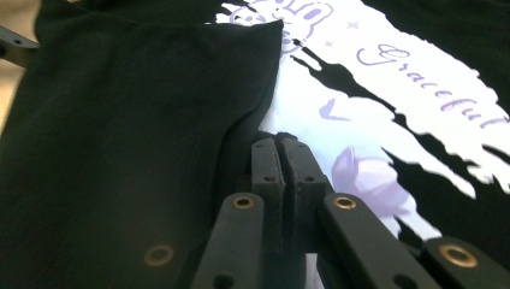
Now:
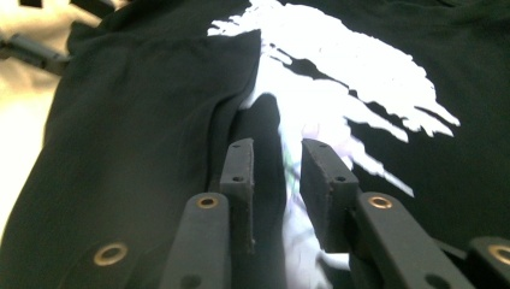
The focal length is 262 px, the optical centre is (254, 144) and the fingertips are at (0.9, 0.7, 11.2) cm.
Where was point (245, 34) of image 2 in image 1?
[264, 24]
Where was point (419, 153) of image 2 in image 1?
[492, 218]
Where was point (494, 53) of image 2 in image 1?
out of view
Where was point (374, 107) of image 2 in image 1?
[429, 142]
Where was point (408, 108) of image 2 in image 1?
[474, 148]
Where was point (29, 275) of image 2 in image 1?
out of view
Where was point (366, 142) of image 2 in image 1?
[418, 197]
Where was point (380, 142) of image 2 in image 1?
[438, 197]
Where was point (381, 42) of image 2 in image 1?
[438, 49]
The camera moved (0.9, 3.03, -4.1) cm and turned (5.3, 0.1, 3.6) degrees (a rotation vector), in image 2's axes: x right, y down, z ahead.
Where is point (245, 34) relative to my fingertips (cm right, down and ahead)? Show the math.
Same point in image 1: (264, 24)
Lens distortion: small
Without the rotation = (264, 24) rotated by (-5.3, -0.1, -3.6) degrees = (257, 52)
Disparity in y = 52 − 34 = 18 px
Pixels from centre = 52 − 144 = -92 px
Depth = (focal length × move down − pixels from centre × move ahead) / disparity = (262 × 3.03 − (-92) × (-4.1)) / 18 = (793.86 − 377.2) / 18 = 416.66 / 18 = 23.1 cm
Right of the camera = (x − centre x) × depth / focal length = (245 − 254) × 23.1 / 262 = -0.8 cm
Down from the camera = (y − centre y) × depth / focal length = (34 − 144) × 23.1 / 262 = -9.7 cm
From the fingertips = (right, down, depth) − fingertips = (-0.8, -9.7, 23.1) − (0.9, 0.7, 11.2) = (-1.7, -10.4, 11.9) cm
Between the fingers? no
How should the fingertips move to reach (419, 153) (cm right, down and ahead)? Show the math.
Same point in image 1: (492, 218)
Lens distortion: small
Without the rotation = (492, 218) rotated by (-5.3, -0.1, -3.6) degrees = (503, 229)
Disparity in x = 503 − 419 = 84 px
Pixels from centre = 503 − 254 = 249 px
Depth = (focal length × move right − pixels from centre × move ahead) / disparity = (262 × 0.9 − 249 × (-4.1)) / 84 = (235.8 − (-1020.9)) / 84 = 1256.7 / 84 = 15.0 cm
Right of the camera = (x − centre x) × depth / focal length = (419 − 254) × 15.0 / 262 = 9.4 cm
Down from the camera = (y − centre y) × depth / focal length = (153 − 144) × 15.0 / 262 = 0.5 cm
From the fingertips = (right, down, depth) − fingertips = (9.4, 0.5, 15.0) − (0.9, 0.7, 11.2) = (8.5, -0.2, 3.8) cm
Between the fingers? no
